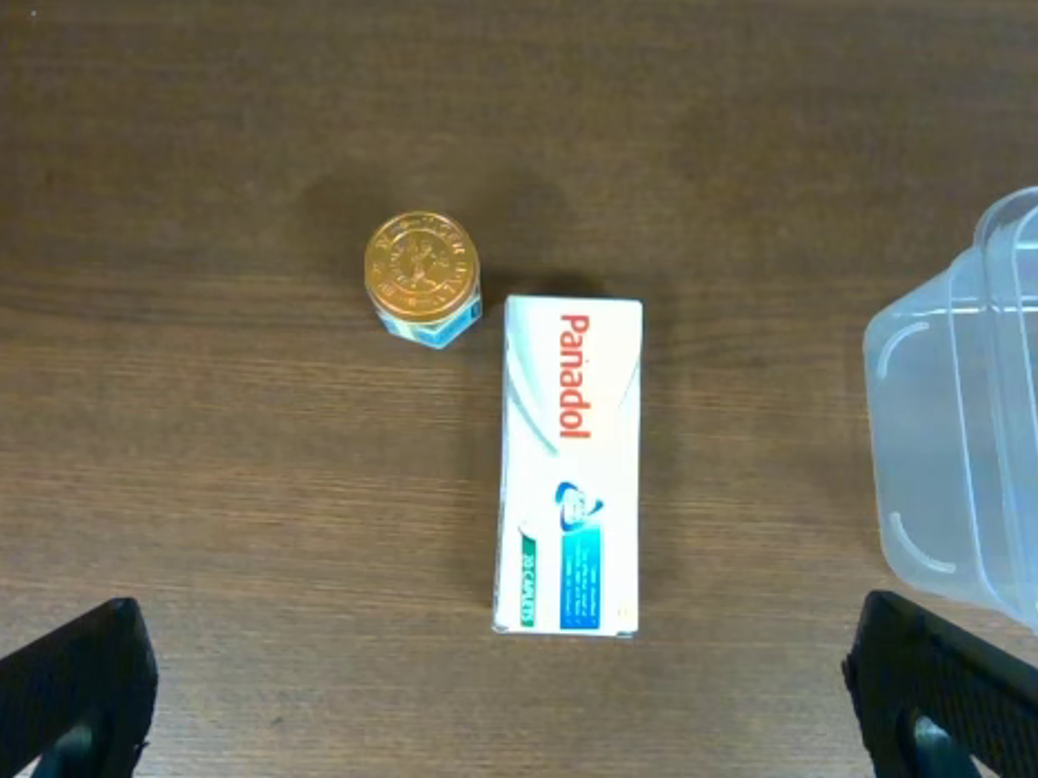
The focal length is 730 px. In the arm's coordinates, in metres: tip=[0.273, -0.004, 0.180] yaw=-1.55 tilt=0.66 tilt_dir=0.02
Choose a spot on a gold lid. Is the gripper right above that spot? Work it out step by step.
Gold lid: pixel (421, 256)
Spot straight below the gripper: (506, 567)
Error right in the image ≈ -0.030 m
Error up in the image ≈ 0.106 m
Image right, in the arm's axes = (cos(yaw), sin(yaw)) = (cos(-1.55), sin(-1.55)) = (0.021, -1.000)
Image up, in the arm's axes = (-sin(yaw), cos(yaw)) = (1.000, 0.021)
Move = error right × image right + error up × image up = -0.030 × (0.021, -1.000) + 0.106 × (1.000, 0.021) = (0.105, 0.032) m
Target = tip + move = (0.273, -0.004) + (0.105, 0.032) = (0.378, 0.028) m
Distance to move = √(0.105² + 0.032²) = 0.110 m
Lined up (within 0.02 m)? 0.110 ≥ 0.02, so no
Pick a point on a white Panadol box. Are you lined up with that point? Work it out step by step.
White Panadol box: pixel (567, 534)
Spot straight below the gripper: (506, 567)
Error right in the image ≈ 0.021 m
Error up in the image ≈ 0.012 m
Image right, in the arm's axes = (cos(yaw), sin(yaw)) = (cos(-1.55), sin(-1.55)) = (0.021, -1.000)
Image up, in the arm's axes = (-sin(yaw), cos(yaw)) = (1.000, 0.021)
Move = error right × image right + error up × image up = 0.021 × (0.021, -1.000) + 0.012 × (1.000, 0.021) = (0.012, -0.021) m
Target = tip + move = (0.273, -0.004) + (0.012, -0.021) = (0.285, -0.025) m
Distance to move = √(0.012² + (-0.021)²) = 0.024 m
Lined up (within 0.02 m)? 0.024 ≥ 0.02, so no
